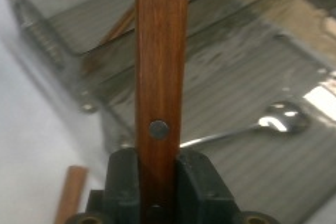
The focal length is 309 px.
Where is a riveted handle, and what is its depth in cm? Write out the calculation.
Pixel: (158, 88)
Edges: (137, 151), (178, 151)
Apparent span = 178 - 137 = 41 px
Real span ≈ 1.1 cm
Distance = focal length * real span / apparent span = 309 * 1.1 / 41 = 8.3 cm
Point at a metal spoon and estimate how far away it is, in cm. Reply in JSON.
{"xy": [284, 116], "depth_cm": 29.8}
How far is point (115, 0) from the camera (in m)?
0.39
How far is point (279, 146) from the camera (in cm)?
28.5
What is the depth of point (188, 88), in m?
0.32
